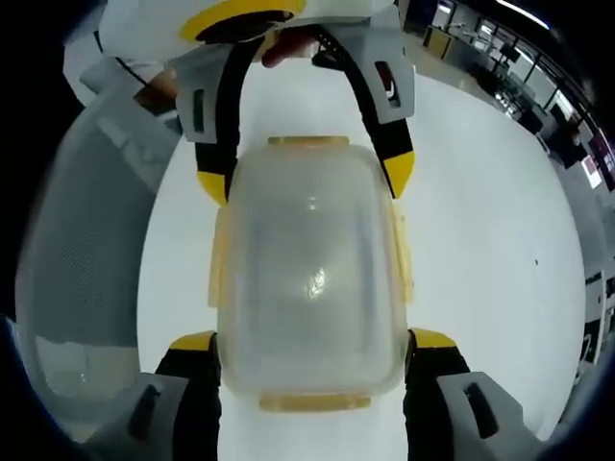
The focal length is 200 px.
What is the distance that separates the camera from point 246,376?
10.5 centimetres

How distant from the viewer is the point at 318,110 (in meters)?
0.259

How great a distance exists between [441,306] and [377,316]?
104mm

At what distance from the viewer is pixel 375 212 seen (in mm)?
142

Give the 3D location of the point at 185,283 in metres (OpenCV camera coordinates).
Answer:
(-0.127, 0.047, 0.177)

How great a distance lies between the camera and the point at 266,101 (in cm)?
26.9

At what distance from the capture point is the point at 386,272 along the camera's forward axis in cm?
13.1

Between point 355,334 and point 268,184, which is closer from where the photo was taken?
point 355,334

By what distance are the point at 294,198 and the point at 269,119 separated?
180 mm

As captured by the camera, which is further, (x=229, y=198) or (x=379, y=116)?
(x=229, y=198)

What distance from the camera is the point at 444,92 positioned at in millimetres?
322

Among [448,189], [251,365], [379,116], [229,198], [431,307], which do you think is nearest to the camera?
[379,116]

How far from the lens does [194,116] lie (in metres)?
0.083

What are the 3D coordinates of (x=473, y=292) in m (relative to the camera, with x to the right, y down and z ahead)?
(0.188, 0.063, 0.173)

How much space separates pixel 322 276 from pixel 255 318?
53 millimetres

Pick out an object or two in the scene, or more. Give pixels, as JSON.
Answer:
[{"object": "latch", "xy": [404, 259]}, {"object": "chair", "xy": [77, 259]}]

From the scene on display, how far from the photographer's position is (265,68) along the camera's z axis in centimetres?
32.0

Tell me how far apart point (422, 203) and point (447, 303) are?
0.380 ft
